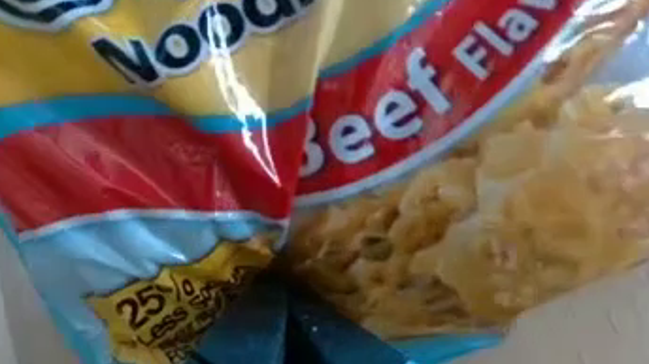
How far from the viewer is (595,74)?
0.09 meters

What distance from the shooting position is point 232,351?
0.08m

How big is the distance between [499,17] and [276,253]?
4.6cm

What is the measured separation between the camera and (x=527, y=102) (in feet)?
0.30

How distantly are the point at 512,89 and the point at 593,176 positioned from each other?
1.6cm

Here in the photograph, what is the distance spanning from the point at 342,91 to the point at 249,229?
24 mm

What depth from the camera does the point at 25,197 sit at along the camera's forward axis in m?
0.09

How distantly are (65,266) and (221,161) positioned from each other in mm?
28

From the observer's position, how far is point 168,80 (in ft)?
0.28

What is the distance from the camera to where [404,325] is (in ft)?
0.32

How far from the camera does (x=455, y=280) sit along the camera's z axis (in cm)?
9.3

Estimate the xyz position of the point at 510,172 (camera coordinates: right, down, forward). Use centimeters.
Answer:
(2.5, -0.1, 9.0)

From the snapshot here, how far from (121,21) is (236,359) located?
5.0 centimetres

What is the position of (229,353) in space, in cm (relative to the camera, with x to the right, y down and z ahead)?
(-1.2, 2.2, 7.6)

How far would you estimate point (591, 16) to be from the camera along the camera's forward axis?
0.299ft

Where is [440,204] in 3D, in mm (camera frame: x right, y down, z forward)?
(16, 3, 91)

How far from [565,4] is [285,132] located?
0.04 meters

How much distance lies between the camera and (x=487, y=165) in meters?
0.09
